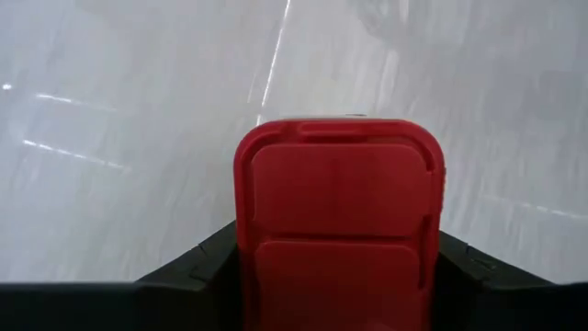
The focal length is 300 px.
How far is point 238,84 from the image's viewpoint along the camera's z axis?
18.8cm

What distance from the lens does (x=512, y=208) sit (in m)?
0.188

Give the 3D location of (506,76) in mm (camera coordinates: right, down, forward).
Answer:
(140, -61, 196)

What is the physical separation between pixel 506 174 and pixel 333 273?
0.571 feet

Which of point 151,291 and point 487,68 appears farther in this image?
point 487,68

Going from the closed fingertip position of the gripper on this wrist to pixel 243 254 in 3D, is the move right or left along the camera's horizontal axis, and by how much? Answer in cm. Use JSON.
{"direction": "left", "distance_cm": 2.3}

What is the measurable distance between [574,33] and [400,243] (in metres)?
0.237

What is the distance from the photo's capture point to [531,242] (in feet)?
0.613

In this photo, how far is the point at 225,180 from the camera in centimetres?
18.2

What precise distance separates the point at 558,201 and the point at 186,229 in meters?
0.235

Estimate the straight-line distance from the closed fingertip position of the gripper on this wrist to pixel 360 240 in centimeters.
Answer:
3.9

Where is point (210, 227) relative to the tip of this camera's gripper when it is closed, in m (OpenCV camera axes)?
(-0.062, 0.017, 0.070)

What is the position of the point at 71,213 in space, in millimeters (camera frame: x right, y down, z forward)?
(-136, 27, 178)

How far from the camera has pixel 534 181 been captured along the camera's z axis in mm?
190

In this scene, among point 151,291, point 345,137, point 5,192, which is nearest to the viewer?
point 151,291

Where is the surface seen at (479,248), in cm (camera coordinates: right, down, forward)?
(11.5, 5.0, 18.6)

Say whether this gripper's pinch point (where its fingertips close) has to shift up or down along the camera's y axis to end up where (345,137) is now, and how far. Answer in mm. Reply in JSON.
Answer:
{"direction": "up", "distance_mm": 26}

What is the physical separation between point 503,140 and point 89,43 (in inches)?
10.76

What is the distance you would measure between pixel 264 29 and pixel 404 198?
16.3 centimetres

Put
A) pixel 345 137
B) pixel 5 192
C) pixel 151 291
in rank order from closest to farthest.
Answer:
pixel 151 291 → pixel 345 137 → pixel 5 192

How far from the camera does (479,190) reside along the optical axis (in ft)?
0.619

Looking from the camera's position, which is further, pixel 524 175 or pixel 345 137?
pixel 524 175

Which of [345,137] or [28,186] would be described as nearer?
[345,137]

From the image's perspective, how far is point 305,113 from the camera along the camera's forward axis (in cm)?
18.8

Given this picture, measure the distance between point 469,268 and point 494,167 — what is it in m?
0.158

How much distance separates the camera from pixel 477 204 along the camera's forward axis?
18.8 centimetres

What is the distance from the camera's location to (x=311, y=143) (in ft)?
0.228
